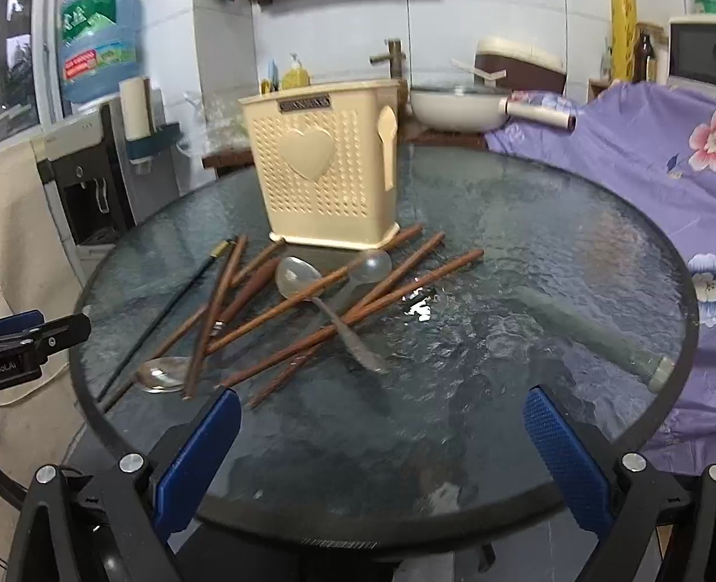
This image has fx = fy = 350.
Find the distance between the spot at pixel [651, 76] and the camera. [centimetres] 62.4 cm
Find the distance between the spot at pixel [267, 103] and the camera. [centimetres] 28.6 cm
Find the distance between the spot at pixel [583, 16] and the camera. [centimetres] 79.5 cm
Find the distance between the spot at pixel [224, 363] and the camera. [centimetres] 24.0 cm
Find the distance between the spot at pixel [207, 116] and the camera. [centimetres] 90.1 cm
